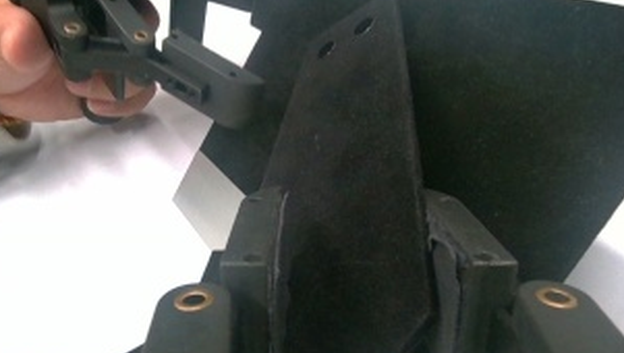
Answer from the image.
**Question:** How far into the scene is pixel <30, 231>, counting from the camera, in centimetres? Tell me briefly.
**Answer:** Around 23.9cm.

**Question:** Compared with the black strap seen at <351, 194>, is pixel <42, 314> closer to the camera? Return a boolean.
**Answer:** false

**Question:** How much distance separates the camera from pixel <614, 318>, in centimetres? Tell me briefly.
**Answer:** About 13.1cm from the camera.

**Question:** For pixel <396, 260> and pixel <150, 173>, whose distance to the camera is larger? Answer in a sentence.
**Answer:** I'd go with pixel <150, 173>.

